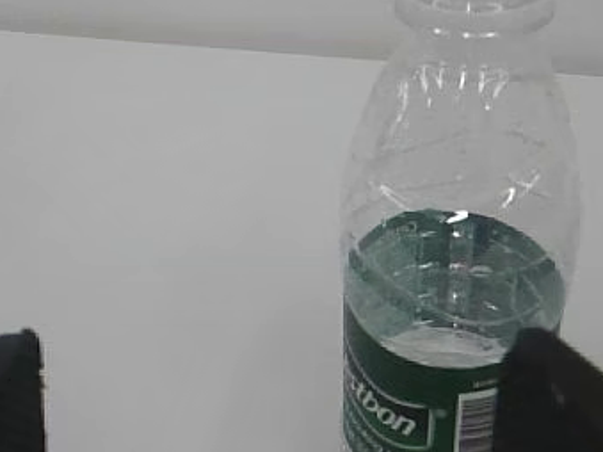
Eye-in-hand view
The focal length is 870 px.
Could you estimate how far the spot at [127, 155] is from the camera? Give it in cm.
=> About 43.2 centimeters.
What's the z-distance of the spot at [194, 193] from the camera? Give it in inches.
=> About 15.9 inches.
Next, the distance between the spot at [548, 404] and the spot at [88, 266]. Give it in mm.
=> About 290 millimeters.
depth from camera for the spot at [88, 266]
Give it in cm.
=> About 36.6 centimeters.
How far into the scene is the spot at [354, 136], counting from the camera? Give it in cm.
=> About 43.3 centimeters.
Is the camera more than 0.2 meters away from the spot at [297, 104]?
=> Yes.
